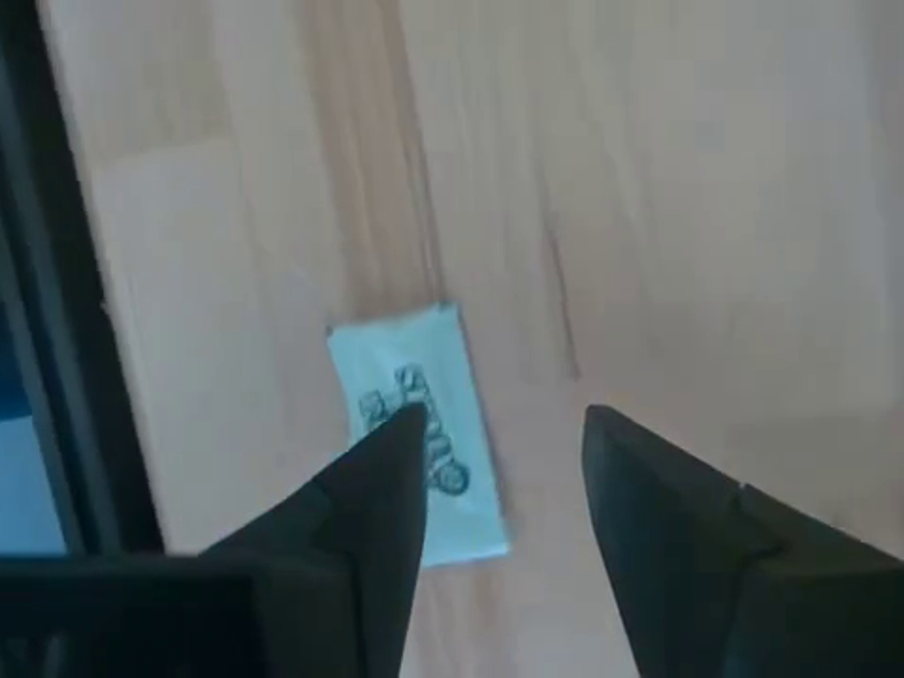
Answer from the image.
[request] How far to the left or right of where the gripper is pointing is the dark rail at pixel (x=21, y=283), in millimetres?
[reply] 112 millimetres to the left
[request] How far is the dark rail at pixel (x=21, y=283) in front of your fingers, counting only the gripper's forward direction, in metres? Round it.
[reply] approx. 0.04 metres
